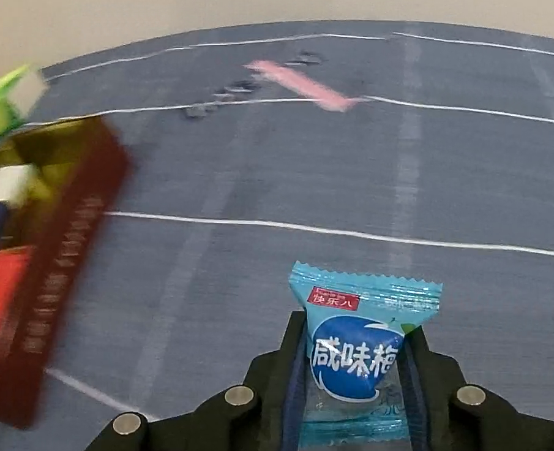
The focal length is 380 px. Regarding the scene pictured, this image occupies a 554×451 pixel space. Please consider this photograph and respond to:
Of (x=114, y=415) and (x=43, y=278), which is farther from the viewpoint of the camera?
(x=43, y=278)

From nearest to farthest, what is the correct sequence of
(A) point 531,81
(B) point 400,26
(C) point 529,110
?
(C) point 529,110, (A) point 531,81, (B) point 400,26

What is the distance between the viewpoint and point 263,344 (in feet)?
0.609

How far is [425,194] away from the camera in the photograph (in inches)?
8.53

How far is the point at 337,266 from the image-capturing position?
202mm

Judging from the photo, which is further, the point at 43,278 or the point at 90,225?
the point at 90,225

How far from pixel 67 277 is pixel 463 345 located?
0.247m

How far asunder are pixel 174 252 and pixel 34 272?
0.319 feet

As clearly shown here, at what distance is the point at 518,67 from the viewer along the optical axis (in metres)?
0.277

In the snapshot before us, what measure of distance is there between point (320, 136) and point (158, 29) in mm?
369

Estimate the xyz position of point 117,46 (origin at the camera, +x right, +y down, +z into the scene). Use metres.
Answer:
(-0.269, -0.279, 0.520)

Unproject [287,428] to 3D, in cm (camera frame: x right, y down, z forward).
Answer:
(0.1, 4.2, 7.1)

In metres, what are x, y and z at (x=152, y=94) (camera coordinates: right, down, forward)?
(-0.139, -0.138, 0.375)

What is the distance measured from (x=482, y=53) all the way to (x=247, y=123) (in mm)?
234

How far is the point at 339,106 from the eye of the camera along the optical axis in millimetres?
285

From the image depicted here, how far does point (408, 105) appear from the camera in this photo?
269 millimetres

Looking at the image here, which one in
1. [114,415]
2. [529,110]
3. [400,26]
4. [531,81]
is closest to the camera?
[114,415]

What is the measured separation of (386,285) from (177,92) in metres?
0.328

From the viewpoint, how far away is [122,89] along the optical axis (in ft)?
1.329

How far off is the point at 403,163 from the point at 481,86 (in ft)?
0.395

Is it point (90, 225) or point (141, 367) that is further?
point (90, 225)

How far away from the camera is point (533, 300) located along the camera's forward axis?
159 mm

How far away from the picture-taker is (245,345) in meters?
0.187
